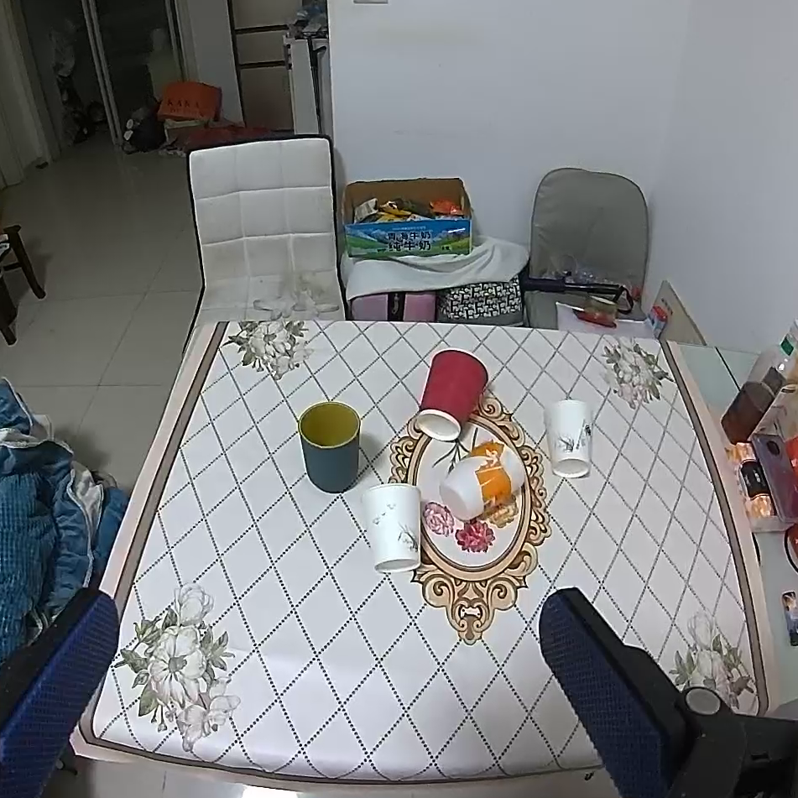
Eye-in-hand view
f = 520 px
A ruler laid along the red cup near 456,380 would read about 129 mm.
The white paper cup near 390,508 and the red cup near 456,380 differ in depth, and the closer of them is the white paper cup.
